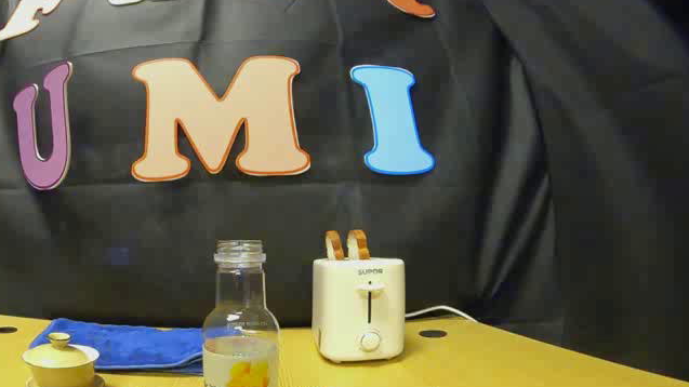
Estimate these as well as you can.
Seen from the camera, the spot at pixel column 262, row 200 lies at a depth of 68.6 centimeters.
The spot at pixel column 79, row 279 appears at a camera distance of 55.4 centimeters.
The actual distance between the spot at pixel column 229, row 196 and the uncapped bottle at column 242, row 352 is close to 50.4 centimeters.
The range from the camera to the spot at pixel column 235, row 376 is 20.4 centimeters.
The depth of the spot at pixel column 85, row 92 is 62.4 centimeters.
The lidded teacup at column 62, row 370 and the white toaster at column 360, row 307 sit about 38.7 centimeters from each other.
